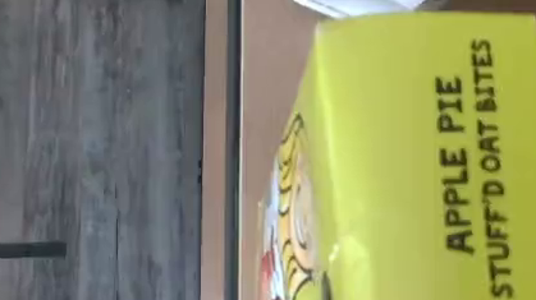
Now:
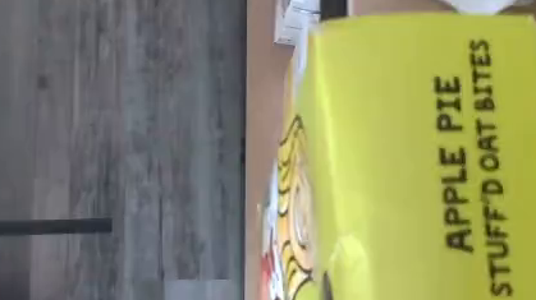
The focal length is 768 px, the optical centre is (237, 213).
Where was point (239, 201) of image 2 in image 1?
[198, 223]
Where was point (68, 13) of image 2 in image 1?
[24, 33]
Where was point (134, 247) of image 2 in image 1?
[89, 271]
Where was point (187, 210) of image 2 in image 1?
[144, 233]
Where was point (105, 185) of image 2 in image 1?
[60, 208]
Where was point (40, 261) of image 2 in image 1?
out of view
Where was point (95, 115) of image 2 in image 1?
[50, 136]
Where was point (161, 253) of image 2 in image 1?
[117, 277]
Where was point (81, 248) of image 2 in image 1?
[34, 272]
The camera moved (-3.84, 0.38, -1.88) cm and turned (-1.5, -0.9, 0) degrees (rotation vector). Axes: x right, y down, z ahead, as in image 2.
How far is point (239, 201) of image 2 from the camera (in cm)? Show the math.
Match in image 1: (198, 223)
Lens distortion: small
With the camera's turn undone = (198, 223) rotated by (1.5, 0.9, 0) degrees = (210, 203)
Disparity in x = 210 − 239 = -29 px
Pixels from centre = 210 − 237 = -27 px
Depth = (focal length × move right − pixels from centre × move ahead) / disparity = (768 × (-3.84) − (-27) × (-1.88)) / (-29) = (-2949.12 − 50.76) / (-29) = -2999.88 / (-29) = 103.4 cm
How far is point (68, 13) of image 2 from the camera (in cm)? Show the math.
Match in image 1: (24, 33)
Lens distortion: small
With the camera's turn undone = (24, 33) rotated by (1.5, 0.9, 0) degrees = (36, 12)
Disparity in x = 36 − 68 = -32 px
Pixels from centre = 36 − 237 = -201 px
Depth = (focal length × move right − pixels from centre × move ahead) / disparity = (768 × (-3.84) − (-201) × (-1.88)) / (-32) = (-2949.12 − 377.88) / (-32) = -3327 / (-32) = 104.0 cm
